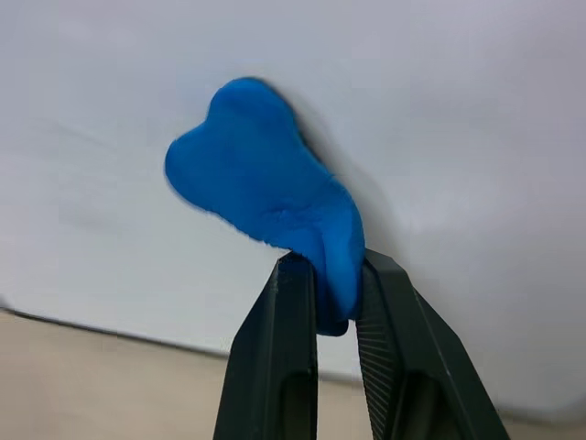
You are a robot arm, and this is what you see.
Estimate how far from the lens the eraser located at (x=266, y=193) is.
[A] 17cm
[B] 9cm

[B]

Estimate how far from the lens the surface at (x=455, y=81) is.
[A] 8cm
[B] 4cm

[A]

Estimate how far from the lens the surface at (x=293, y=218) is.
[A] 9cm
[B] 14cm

[A]

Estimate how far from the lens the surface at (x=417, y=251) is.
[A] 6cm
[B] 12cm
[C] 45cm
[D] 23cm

[B]

